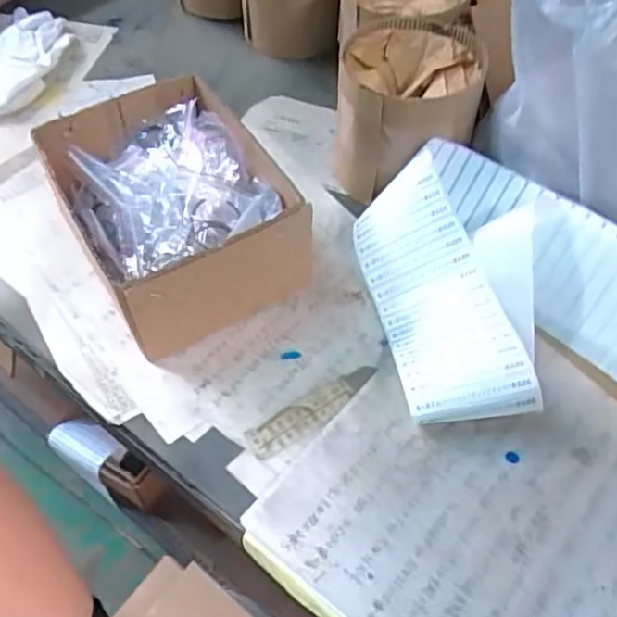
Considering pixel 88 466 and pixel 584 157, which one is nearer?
pixel 584 157

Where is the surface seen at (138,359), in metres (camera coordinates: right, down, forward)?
(-0.126, 0.038, 0.477)

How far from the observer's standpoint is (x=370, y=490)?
41.3cm

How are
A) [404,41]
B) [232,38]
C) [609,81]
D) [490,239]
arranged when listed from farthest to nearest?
[232,38], [404,41], [490,239], [609,81]

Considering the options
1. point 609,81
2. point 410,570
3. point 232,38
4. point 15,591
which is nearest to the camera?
point 15,591

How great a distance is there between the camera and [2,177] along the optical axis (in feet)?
1.918

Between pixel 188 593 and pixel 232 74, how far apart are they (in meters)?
0.558

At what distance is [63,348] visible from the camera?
479 millimetres

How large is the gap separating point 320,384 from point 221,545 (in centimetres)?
44.4

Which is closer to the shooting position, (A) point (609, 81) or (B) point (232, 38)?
(A) point (609, 81)

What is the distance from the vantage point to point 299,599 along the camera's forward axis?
0.381 m

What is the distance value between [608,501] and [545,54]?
1.002 feet

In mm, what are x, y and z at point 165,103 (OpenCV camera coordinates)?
(-116, -166, 520)

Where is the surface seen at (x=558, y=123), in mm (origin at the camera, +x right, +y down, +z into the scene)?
(185, -137, 475)

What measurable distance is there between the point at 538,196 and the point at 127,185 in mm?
314

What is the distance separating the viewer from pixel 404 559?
0.386 metres

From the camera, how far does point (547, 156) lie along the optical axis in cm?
48.8

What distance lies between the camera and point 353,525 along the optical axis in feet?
1.311

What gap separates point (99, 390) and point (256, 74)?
446 millimetres

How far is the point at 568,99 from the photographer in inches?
18.23

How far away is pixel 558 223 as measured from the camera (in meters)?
0.486

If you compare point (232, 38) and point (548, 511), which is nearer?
point (548, 511)

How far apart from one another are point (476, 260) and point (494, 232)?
2.6cm
